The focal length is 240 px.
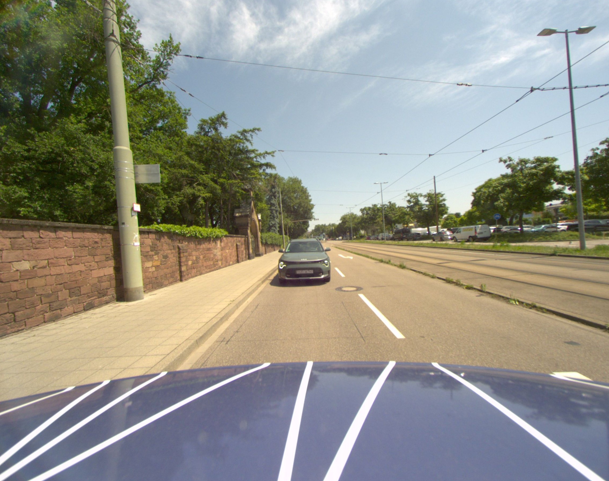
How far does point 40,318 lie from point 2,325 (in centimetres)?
53

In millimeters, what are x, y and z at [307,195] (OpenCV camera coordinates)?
(828, -11239, 61068)

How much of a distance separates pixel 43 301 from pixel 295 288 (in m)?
5.86

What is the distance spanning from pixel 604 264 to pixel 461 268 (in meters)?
4.55

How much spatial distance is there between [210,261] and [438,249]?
60.5ft

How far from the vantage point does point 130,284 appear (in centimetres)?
627

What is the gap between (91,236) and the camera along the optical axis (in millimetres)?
5821

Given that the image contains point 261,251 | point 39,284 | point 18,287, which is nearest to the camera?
point 18,287

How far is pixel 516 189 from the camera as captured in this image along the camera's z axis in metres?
26.3

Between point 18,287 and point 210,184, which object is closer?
point 18,287

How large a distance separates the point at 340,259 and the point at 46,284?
15380mm

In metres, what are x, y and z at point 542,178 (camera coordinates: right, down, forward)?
(21.56, -5.60, 21.49)

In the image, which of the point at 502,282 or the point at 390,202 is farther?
the point at 390,202

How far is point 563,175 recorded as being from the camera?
2091cm

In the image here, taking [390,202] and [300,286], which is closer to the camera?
[300,286]

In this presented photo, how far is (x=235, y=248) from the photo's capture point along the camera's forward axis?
16.3 metres

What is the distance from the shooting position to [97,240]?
598 cm

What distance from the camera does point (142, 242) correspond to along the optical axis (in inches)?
296

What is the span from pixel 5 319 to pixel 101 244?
230cm

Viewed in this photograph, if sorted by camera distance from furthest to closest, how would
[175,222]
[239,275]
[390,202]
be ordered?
[390,202], [175,222], [239,275]

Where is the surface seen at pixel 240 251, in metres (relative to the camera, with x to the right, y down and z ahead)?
(-4.45, 0.79, 16.97)

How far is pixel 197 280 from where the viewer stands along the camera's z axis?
10650 millimetres

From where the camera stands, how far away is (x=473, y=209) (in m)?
57.6
